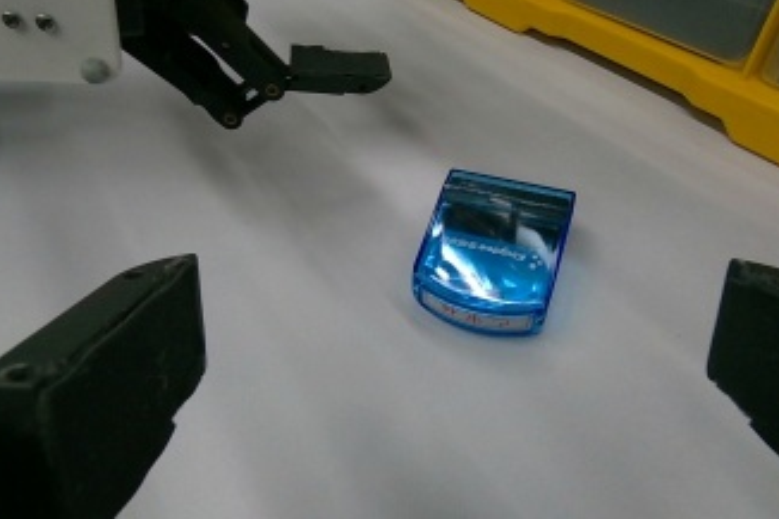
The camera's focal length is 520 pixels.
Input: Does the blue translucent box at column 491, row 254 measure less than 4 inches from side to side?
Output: yep
